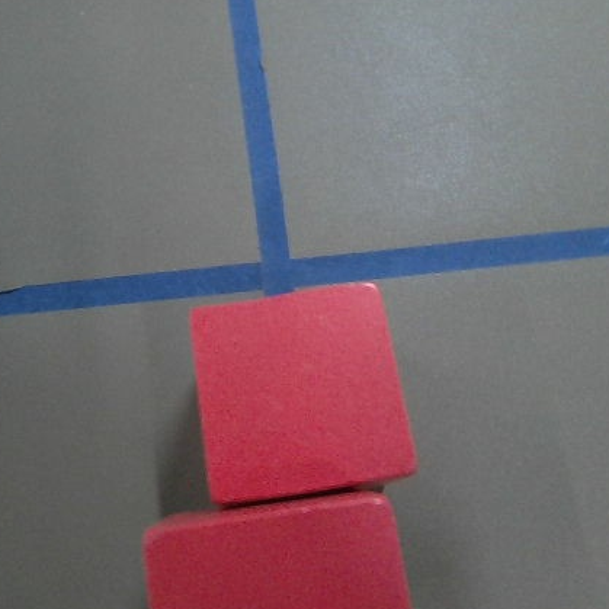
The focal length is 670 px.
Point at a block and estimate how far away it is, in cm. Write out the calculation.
Location: (297, 372)
Endpoints: (199, 407), (398, 379)
Apparent span = √((398 - 199)² + (407 - 379)²) = 201 px
Actual span ≈ 5.0 cm
Depth = focal length × actual span / apparent span = 670 × 5.0 / 201 = 16.7 cm
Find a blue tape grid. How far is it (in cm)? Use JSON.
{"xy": [278, 271], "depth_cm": 22.9}
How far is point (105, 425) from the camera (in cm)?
21.9
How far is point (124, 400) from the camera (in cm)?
22.1
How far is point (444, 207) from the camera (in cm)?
23.1
